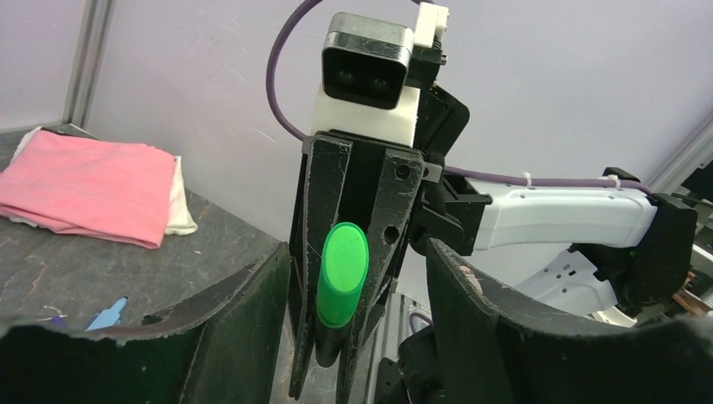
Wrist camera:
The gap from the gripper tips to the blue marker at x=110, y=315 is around 0.41m.
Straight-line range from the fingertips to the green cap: 0.02m.
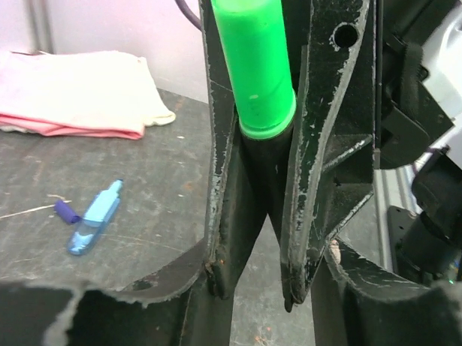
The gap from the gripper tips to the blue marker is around 0.27m.
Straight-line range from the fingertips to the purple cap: 0.29m.
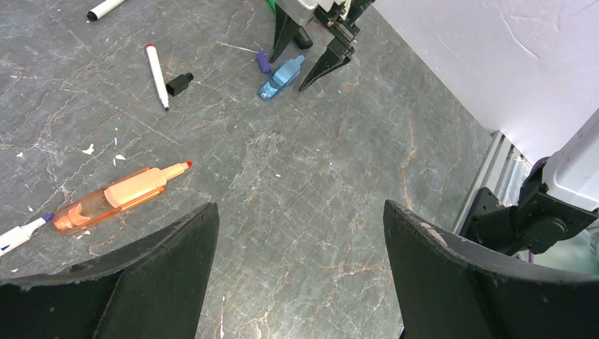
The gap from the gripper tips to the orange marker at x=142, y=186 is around 0.18m.
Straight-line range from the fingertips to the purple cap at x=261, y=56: 0.32m.
